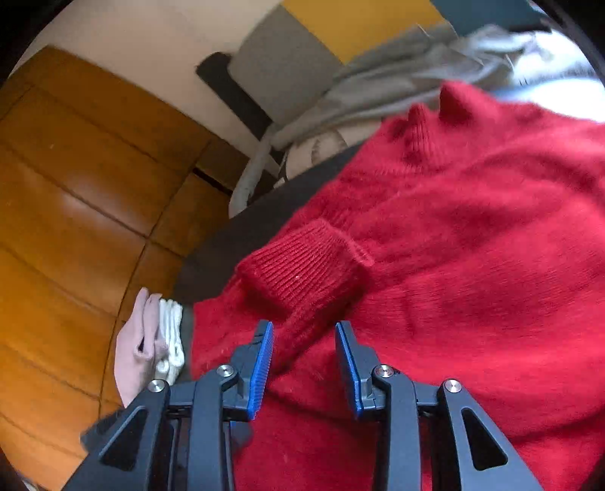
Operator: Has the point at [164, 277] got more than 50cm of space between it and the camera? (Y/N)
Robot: Y
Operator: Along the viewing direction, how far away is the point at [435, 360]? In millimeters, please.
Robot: 98mm
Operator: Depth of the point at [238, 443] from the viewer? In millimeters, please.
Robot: 156mm
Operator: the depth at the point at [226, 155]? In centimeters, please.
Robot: 123.1cm
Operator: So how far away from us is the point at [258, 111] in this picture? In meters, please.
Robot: 0.795m
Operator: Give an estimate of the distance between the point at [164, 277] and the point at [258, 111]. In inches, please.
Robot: 32.7in
